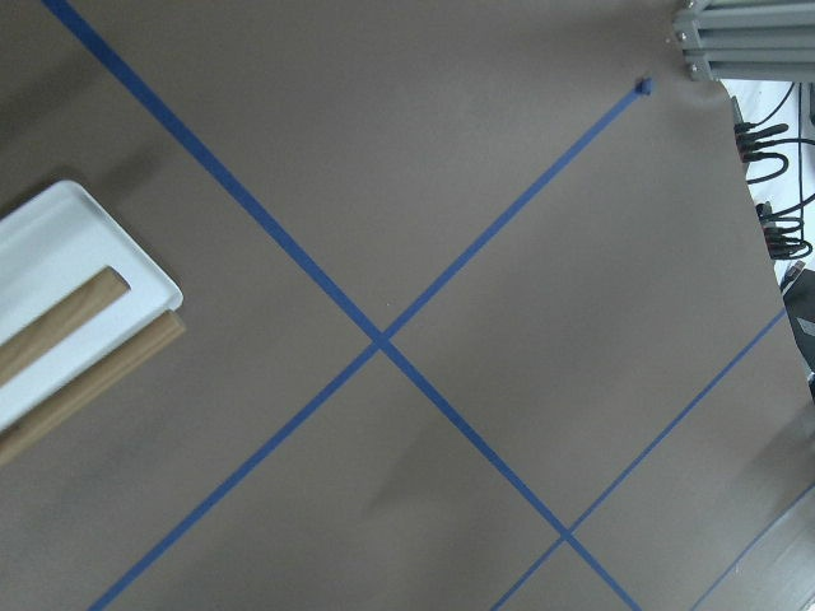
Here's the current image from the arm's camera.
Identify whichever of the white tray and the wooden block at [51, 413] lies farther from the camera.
The white tray.
